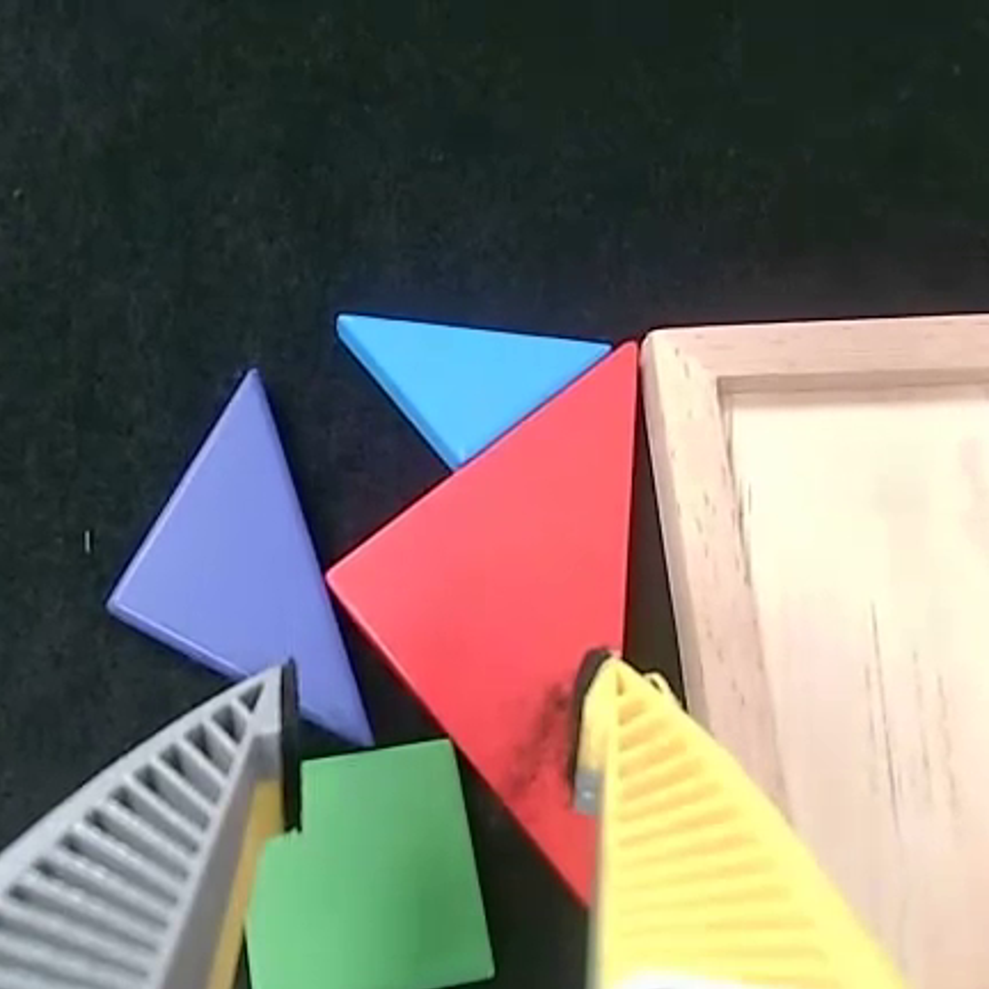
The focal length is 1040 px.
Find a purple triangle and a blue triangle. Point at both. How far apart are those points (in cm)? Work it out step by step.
Purple triangle: pixel (225, 578), depth ~ 16.5 cm
Blue triangle: pixel (463, 383), depth ~ 17.6 cm
Offset across the image ~ 5.1 cm
Depth offset = 17.6 - 16.5 = 1.1 cm
Straight-line distance = sqrt(offset across the image**2 + depth offset**2) = sqrt(5.1**2 + 1.1**2) = 5.2 cm
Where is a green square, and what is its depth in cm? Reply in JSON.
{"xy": [367, 914], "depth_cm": 15.2}
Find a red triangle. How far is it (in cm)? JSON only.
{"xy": [491, 584], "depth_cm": 16.6}
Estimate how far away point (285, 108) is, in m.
0.20
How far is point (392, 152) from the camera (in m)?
0.20
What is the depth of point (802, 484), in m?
0.18
